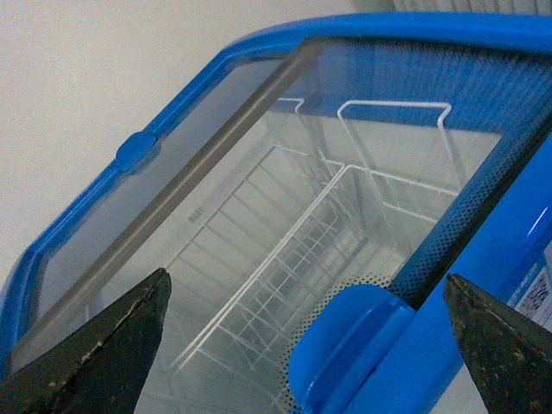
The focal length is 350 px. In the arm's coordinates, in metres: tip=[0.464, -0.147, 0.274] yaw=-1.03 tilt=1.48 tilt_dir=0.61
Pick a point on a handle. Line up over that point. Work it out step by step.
Handle: pixel (345, 346)
Spot straight below the gripper: (426, 409)
Error right in the picture ≈ -0.022 m
Error up in the picture ≈ 0.027 m
Picture right, in the arm's axes = (cos(yaw), sin(yaw)) = (cos(-1.03), sin(-1.03)) = (0.515, -0.857)
Picture up, in the arm's axes = (-sin(yaw), cos(yaw)) = (0.857, 0.515)
Move = error right × picture right + error up × picture up = -0.022 × (0.515, -0.857) + 0.027 × (0.857, 0.515) = (0.012, 0.033) m
New position = tip + move = (0.464, -0.147) + (0.012, 0.033) = (0.476, -0.114) m
Distance to move = √(0.012² + 0.033²) = 0.035 m
Lined up to begin with (within 0.02 m)? 0.035 ≥ 0.02, so no
